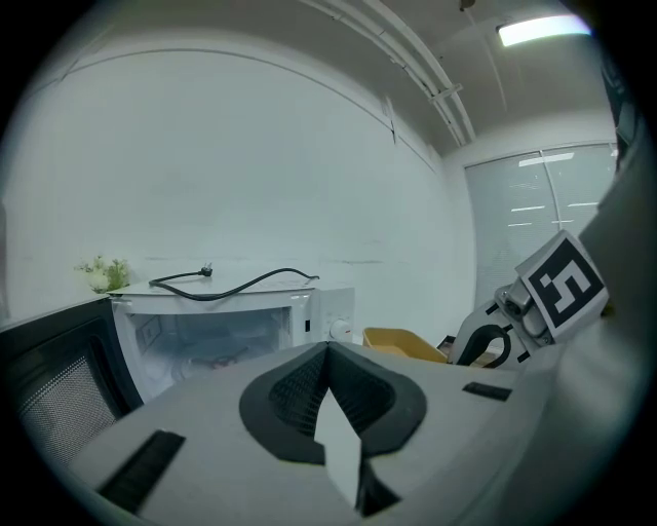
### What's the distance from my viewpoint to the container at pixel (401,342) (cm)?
27.4

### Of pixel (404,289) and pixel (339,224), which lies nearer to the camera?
pixel (339,224)

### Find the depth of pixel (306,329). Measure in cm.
28.8

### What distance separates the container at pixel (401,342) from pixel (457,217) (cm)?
243.6

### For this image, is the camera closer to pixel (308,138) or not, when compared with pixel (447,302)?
Yep

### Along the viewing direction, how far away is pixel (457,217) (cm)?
181.5

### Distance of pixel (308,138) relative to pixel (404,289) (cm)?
110.7

